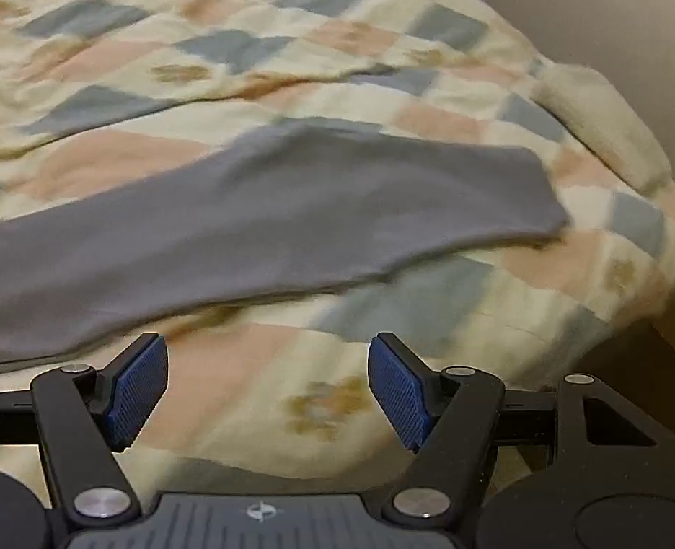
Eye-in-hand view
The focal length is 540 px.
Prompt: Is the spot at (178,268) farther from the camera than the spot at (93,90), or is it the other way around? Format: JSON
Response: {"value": "spot at (93,90)"}

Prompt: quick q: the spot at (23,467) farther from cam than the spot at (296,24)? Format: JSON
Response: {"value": false}

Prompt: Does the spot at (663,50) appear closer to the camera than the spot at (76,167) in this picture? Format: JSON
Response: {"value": false}

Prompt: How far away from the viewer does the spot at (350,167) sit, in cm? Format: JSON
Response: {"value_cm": 60.0}

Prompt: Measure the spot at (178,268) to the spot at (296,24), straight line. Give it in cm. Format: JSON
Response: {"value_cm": 59.6}

